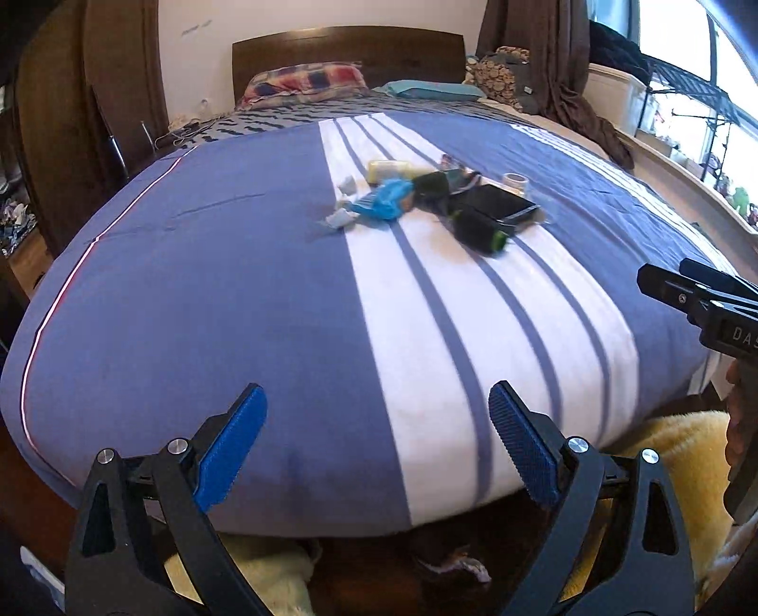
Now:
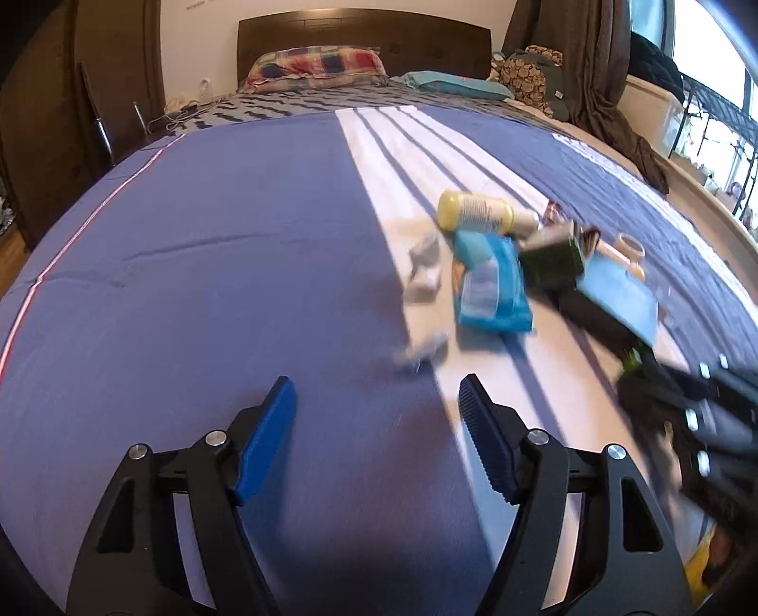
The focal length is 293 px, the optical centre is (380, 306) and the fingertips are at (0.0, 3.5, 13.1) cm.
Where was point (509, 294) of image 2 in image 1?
[380, 198]
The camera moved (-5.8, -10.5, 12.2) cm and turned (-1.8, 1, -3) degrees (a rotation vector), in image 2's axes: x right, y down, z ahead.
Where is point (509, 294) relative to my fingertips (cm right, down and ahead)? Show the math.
In image 1: (380, 198)
Lens distortion: small
With the camera's turn undone = (380, 198) rotated by (1.8, -1, 3) degrees = (381, 187)
Parallax in x = 381 - 509 = -128 px
Pixels from centre = 381 - 380 = 1 px
Depth = (focal length * move right - pixels from centre * move ahead) / parallax = (293 * (-5.8) - 1 * 12.2) / (-128) = (-1699.4 - 12.2) / (-128) = -1711.6 / (-128) = 13.4 cm
Right of the camera ~ 6.3 cm
Down from the camera ~ -0.6 cm
From the fingertips = (right, down, depth) - fingertips = (6.3, -0.6, 13.4) - (0.0, 3.5, 13.1) = (6.3, -4.1, 0.3) cm
Would the fingertips close on that exact spot? no
